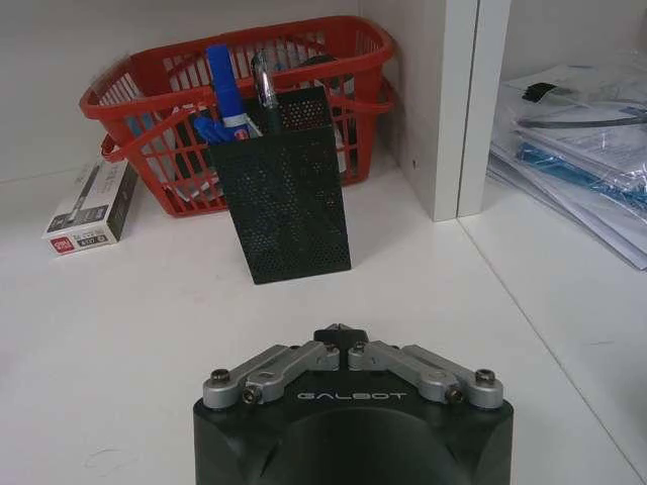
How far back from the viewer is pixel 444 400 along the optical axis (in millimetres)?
123

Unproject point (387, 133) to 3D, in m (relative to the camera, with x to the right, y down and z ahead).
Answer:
(0.070, -0.114, 0.401)

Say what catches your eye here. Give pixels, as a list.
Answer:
- black mesh pen holder (286, 193)

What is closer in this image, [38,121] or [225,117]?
[225,117]

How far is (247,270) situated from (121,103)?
0.149 metres

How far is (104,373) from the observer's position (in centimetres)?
24.5

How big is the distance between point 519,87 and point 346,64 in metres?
0.264

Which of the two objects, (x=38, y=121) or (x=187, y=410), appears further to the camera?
(x=38, y=121)

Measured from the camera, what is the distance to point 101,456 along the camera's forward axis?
0.205m

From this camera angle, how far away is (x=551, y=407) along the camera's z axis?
193 mm

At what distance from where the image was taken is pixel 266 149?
21.9cm

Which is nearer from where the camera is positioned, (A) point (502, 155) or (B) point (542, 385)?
(B) point (542, 385)

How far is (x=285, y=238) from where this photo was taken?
26.2 cm

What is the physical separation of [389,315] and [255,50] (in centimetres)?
32.8

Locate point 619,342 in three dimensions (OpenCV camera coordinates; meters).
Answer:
(0.164, 0.053, 0.214)

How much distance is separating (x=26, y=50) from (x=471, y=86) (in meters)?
0.435

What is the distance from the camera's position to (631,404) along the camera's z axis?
189 millimetres

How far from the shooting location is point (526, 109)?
1.155 ft
